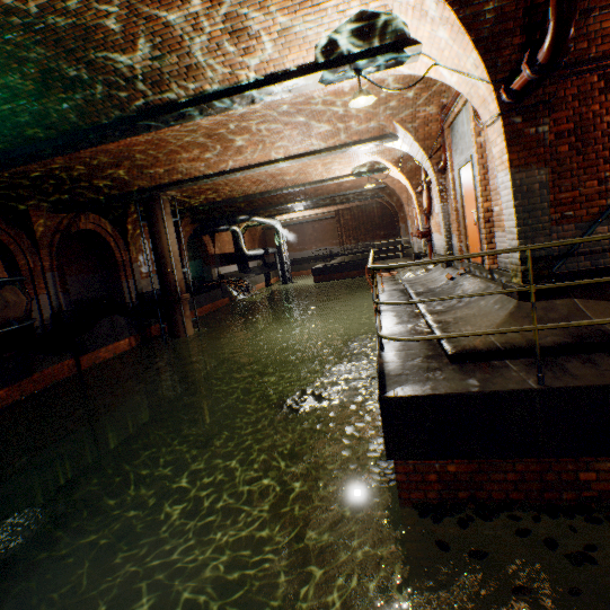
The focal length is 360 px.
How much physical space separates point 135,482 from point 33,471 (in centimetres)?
298

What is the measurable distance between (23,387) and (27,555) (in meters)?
4.08

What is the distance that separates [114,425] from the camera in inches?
511

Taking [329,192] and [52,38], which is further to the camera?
[329,192]

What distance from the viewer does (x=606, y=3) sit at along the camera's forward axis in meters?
4.65

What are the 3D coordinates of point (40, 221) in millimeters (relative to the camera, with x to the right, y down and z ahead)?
(-9412, -2983, 12301)

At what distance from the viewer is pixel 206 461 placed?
1289 centimetres

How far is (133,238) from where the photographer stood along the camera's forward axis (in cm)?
1773

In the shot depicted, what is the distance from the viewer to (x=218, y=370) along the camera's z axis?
2084 cm

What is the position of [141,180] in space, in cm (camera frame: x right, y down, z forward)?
(-522, -397, 1110)

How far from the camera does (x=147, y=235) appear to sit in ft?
64.3

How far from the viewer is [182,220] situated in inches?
830

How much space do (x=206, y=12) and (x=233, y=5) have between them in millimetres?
362

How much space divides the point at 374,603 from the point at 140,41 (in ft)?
31.7

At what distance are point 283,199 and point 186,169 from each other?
32.5 ft

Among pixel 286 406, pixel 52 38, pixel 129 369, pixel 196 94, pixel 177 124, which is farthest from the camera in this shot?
pixel 286 406

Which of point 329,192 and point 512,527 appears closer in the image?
point 512,527

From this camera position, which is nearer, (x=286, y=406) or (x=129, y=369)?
(x=129, y=369)

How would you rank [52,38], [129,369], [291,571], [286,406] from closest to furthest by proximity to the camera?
[52,38], [291,571], [129,369], [286,406]

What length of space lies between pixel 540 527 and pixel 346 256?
89.6 ft

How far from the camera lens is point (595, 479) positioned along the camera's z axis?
360cm

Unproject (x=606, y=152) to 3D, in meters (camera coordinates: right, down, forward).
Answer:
(4.08, -2.09, 4.97)

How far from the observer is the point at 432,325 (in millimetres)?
5795
